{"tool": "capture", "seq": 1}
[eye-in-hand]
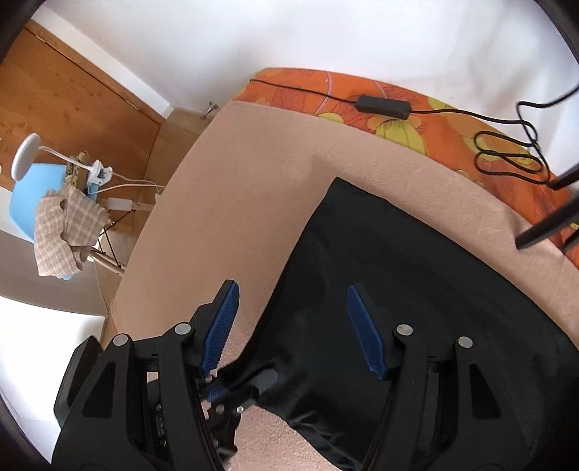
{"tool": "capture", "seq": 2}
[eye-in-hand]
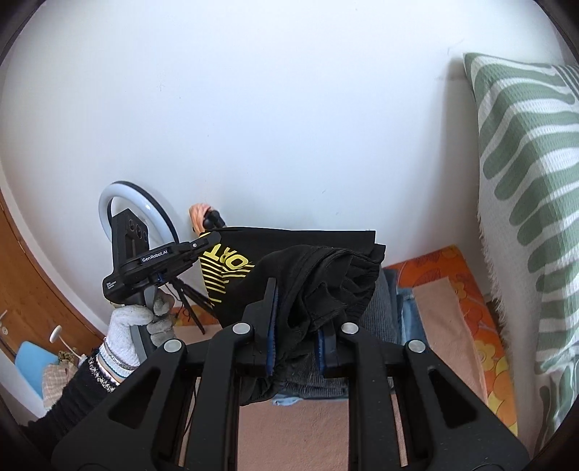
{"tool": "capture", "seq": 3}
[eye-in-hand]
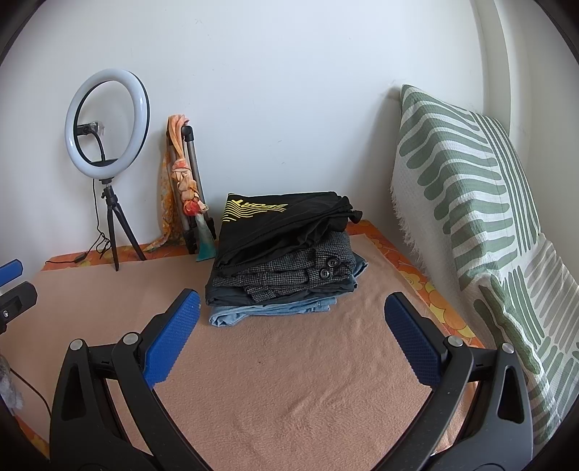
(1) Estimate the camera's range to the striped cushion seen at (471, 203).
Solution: 0.340 m
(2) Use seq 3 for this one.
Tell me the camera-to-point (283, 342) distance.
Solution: 0.292 m
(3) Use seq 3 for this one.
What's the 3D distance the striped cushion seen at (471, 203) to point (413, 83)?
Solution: 0.389 m
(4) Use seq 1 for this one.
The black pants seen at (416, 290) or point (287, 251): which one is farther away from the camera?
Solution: point (287, 251)
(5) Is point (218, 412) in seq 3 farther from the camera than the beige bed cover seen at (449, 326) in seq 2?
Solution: no
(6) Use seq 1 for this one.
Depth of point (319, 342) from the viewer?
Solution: 0.170 m
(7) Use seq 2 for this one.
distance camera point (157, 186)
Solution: 0.427 m
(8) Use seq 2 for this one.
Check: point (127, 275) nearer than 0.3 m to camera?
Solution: yes
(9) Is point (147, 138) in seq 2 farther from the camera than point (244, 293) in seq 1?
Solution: yes
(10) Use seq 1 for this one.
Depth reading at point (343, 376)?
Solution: 0.154 m
